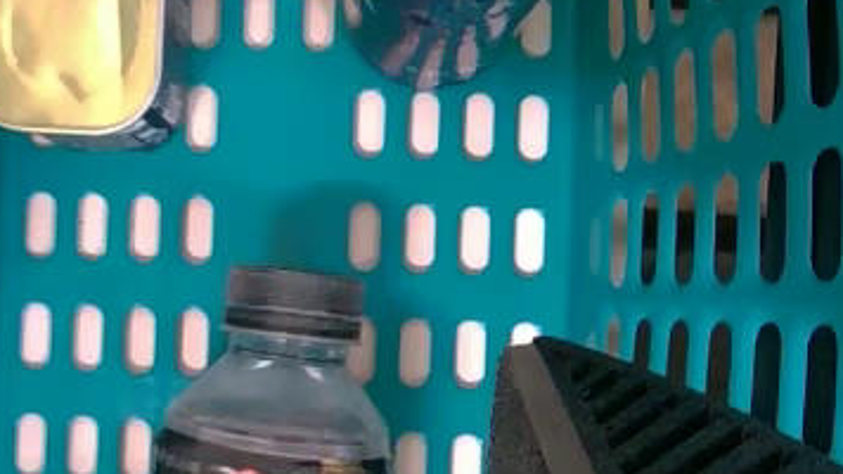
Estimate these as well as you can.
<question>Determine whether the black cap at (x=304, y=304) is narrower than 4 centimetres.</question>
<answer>Yes</answer>
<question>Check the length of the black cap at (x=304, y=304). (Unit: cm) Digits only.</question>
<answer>3.7</answer>
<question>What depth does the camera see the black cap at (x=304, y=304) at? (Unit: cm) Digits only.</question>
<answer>25.2</answer>
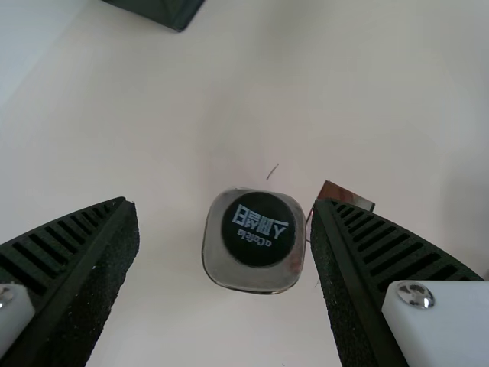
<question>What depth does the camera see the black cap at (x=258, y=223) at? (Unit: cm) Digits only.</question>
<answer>14.5</answer>
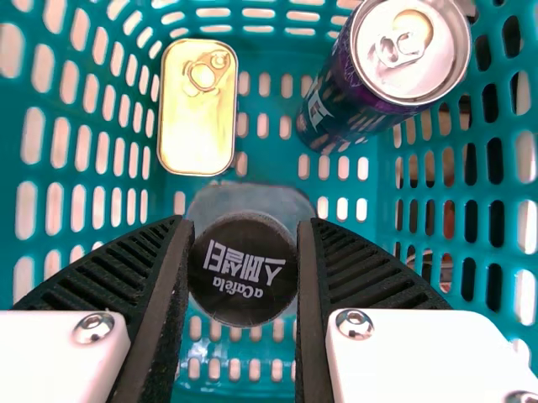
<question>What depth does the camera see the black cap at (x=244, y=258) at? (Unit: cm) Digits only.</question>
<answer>11.1</answer>
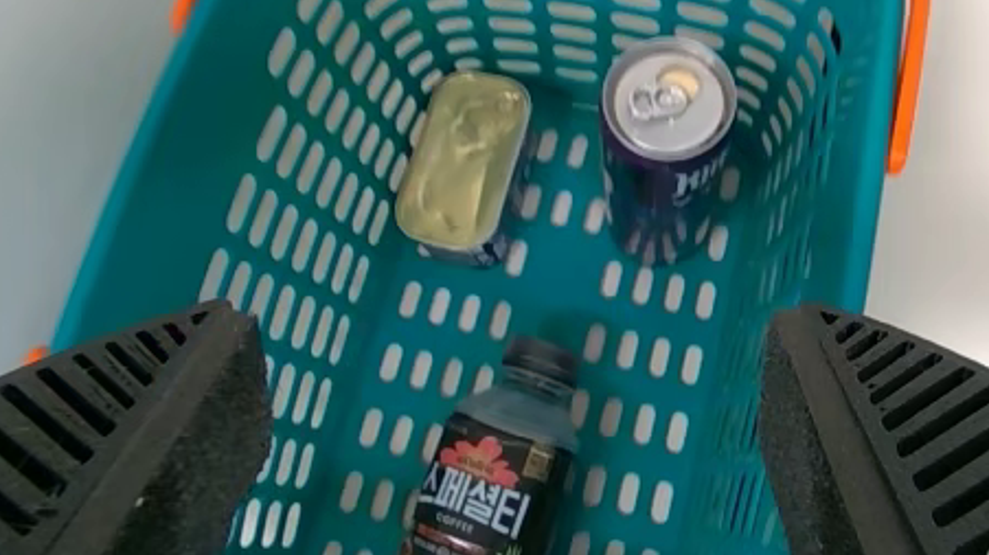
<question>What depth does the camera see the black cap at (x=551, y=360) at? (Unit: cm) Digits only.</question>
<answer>42.0</answer>
